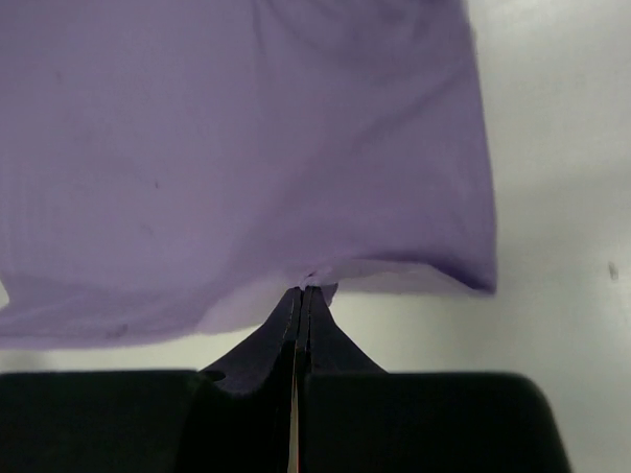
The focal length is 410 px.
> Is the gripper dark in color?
Yes, the gripper is black or very dark.
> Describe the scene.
A plain purple cloth is spread over a pale, whitish surface and fills much of the upper left of the view. A dark gripper reaches in from the bottom, with its pointed tips together at the cloth's lower edge. The cloth is bunched or lifted a little near the tips.
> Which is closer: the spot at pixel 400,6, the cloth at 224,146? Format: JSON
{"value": "spot at pixel 400,6"}
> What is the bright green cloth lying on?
The cloth is purple, not green; it's on a pale surface.
